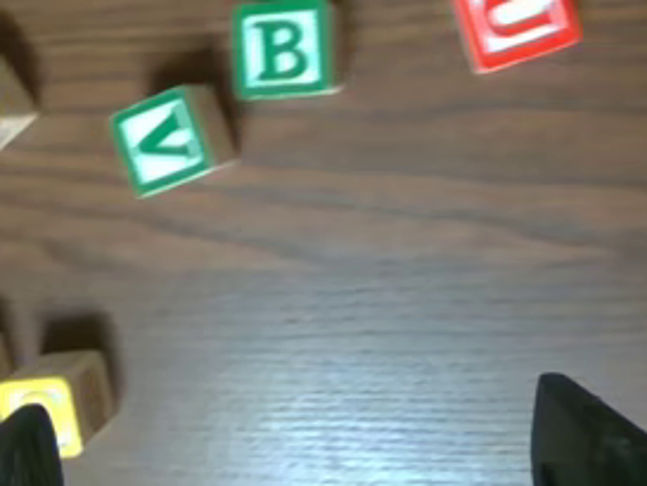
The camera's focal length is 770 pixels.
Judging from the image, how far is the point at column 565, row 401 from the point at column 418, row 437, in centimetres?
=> around 20.7 cm
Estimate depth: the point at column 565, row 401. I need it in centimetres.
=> around 8.8 cm
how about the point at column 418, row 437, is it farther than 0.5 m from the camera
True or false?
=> false
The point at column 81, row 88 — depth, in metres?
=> around 0.285 m
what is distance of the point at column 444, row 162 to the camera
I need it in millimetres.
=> around 267 mm
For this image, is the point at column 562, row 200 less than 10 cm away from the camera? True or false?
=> false
